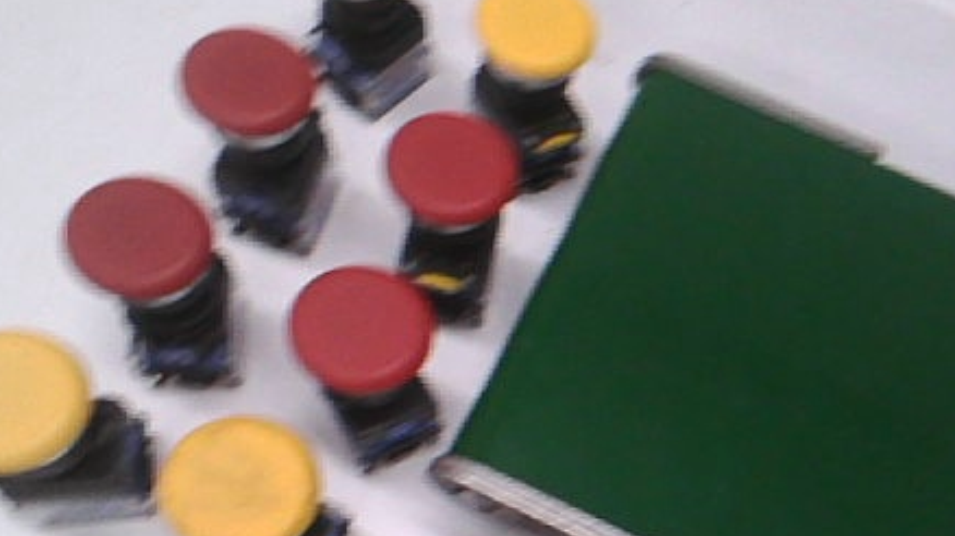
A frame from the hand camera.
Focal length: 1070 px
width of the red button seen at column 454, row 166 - 4 cm.
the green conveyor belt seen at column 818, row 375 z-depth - 31 cm.
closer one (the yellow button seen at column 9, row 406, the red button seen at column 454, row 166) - The yellow button.
